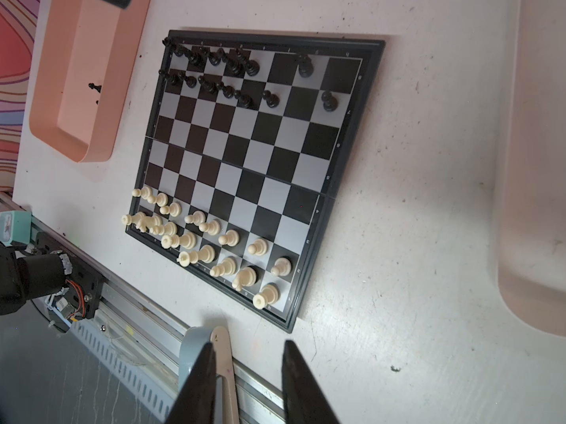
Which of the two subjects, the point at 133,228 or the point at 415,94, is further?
the point at 133,228

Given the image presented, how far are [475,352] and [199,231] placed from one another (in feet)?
0.850

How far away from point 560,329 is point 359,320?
121mm

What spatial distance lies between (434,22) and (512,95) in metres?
0.092

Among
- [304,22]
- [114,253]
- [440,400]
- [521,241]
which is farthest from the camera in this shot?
[114,253]

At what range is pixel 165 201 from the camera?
305mm

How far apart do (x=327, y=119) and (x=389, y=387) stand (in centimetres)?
22.3

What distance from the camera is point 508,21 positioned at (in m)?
0.215

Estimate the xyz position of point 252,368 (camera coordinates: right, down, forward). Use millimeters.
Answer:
(-36, 160, 293)

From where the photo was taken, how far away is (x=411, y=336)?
241mm

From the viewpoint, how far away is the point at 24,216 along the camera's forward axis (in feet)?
1.486

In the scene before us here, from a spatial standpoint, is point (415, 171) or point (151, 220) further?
point (151, 220)

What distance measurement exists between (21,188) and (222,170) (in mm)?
513

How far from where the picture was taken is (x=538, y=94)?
20.8 centimetres

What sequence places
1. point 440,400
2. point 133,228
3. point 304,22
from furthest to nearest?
point 133,228 > point 304,22 > point 440,400

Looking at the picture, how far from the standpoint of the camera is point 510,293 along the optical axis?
8.48 inches

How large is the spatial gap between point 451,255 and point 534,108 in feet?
0.359

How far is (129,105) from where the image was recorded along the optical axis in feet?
1.182

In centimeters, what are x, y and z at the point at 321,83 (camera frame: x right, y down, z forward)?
(3.2, -10.8, 24.3)

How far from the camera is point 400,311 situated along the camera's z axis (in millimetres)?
243

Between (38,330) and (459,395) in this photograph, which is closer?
(459,395)

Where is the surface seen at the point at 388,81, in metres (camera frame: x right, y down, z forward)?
(0.088, -0.107, 0.243)

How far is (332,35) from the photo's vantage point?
259 mm
